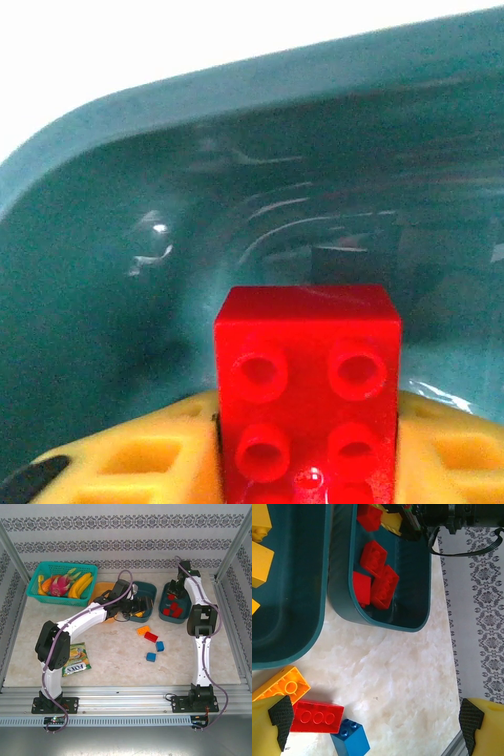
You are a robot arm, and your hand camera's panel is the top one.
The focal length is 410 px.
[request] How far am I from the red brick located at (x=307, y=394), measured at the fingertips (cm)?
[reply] Something like 2.2 cm.
